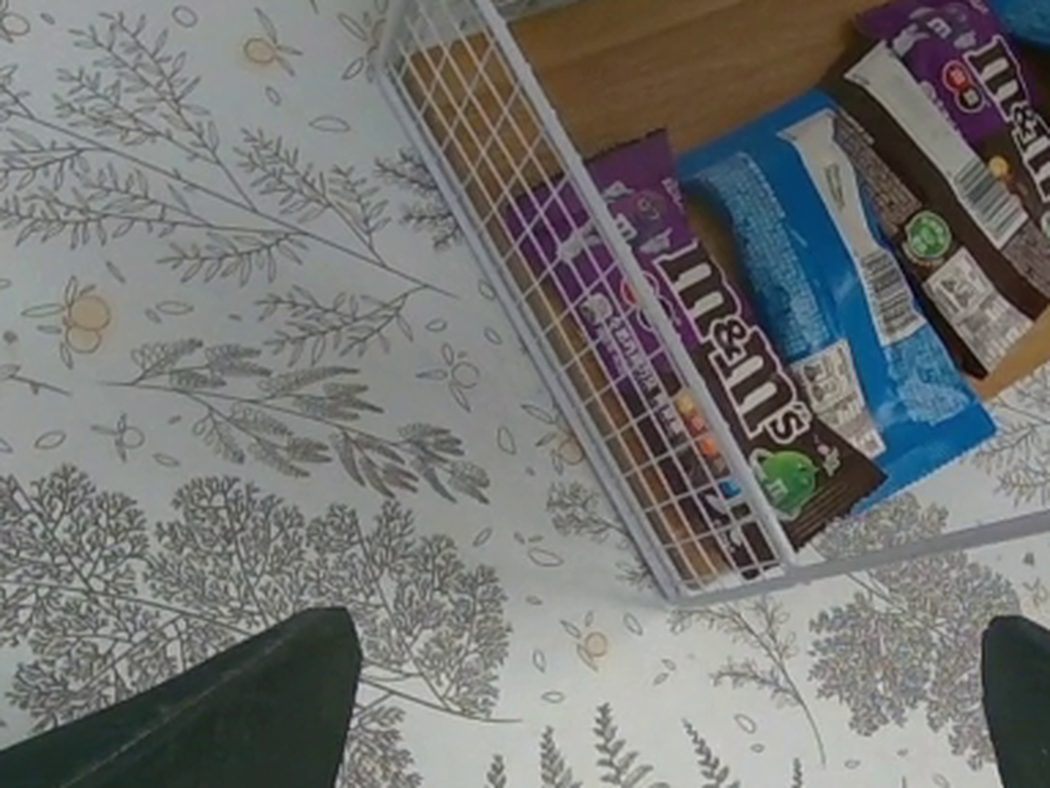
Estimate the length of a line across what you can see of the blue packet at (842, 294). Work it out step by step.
Actual size ~ 13.3 cm
Edge pixels: (750, 124), (936, 465)
Size in the image = sqrt((936 - 750)**2 + (465 - 124)**2) = 388 px
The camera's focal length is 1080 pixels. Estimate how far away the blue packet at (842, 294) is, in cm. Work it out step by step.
Distance from the camera = focal length * actual size / size in the image = 1080 * 13.3 / 388 = 37.0 cm
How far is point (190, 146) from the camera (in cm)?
31.4
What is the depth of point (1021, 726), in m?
0.134
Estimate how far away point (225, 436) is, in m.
0.307
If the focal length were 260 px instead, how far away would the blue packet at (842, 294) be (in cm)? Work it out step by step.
Distance from the camera = focal length * actual size / size in the image = 260 * 13.3 / 388 = 8.9 cm
